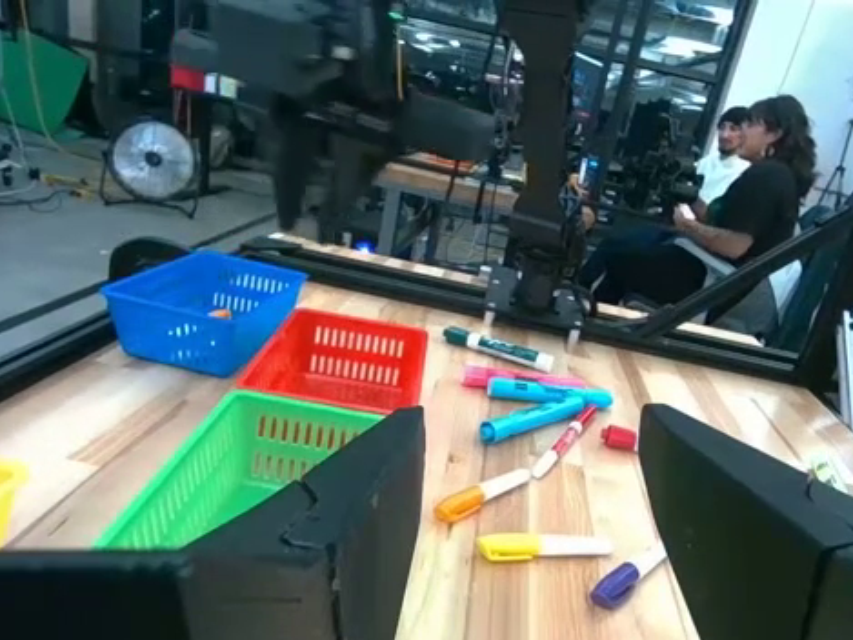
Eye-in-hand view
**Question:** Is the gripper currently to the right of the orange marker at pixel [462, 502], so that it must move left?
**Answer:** yes

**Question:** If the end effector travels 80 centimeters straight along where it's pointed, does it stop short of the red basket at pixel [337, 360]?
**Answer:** no

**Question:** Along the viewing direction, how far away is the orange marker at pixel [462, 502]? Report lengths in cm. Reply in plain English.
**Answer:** Maybe 37.8 centimeters.

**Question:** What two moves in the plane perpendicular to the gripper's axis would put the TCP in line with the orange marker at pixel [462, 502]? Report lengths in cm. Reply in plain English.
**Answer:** Move 2.5 centimeters to the left and 17.6 centimeters down.

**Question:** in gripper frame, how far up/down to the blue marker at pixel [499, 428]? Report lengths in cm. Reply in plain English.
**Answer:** The up/down offset of the blue marker at pixel [499, 428] from the tool axis, in the end effector's frame, is 17.4 centimeters down.

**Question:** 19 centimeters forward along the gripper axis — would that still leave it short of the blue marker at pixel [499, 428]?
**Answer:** yes

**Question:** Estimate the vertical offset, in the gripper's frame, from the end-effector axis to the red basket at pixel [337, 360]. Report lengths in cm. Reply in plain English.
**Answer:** The TCP, moving up or down in the tool frame to center on the red basket at pixel [337, 360], needs to go 14.1 centimeters down.

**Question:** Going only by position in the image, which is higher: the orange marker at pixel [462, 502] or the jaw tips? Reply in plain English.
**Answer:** The jaw tips are higher in the image.

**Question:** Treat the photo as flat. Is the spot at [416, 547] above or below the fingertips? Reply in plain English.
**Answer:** In the photo, the spot at [416, 547] is below the fingertips.

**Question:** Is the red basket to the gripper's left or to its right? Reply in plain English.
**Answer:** From what I can see, left.

